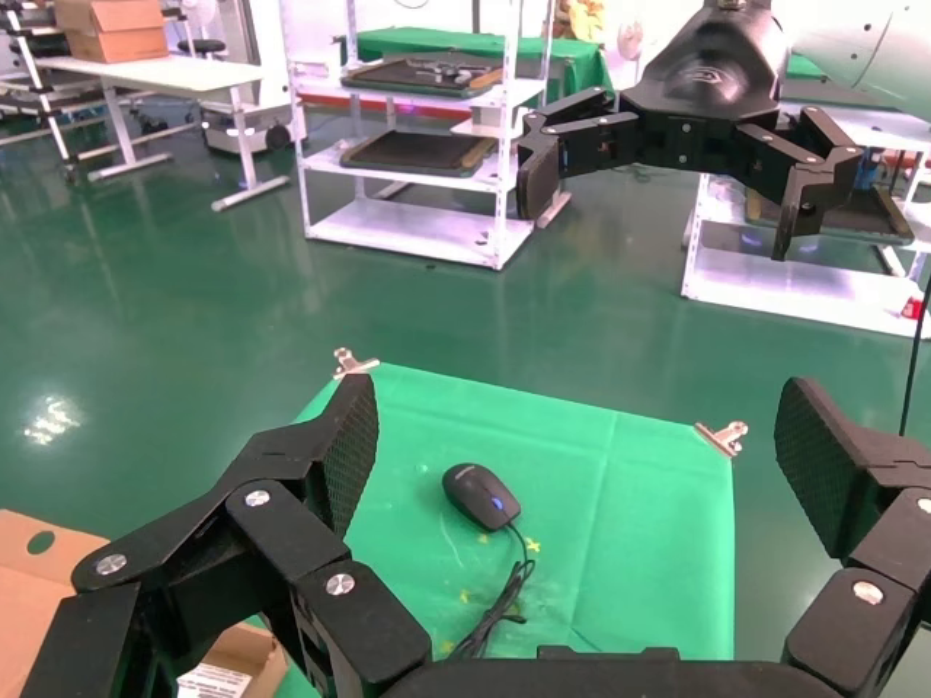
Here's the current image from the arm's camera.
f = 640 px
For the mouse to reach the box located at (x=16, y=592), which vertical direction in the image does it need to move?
down
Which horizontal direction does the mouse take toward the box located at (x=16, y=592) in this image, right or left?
left
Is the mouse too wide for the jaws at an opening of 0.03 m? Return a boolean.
true
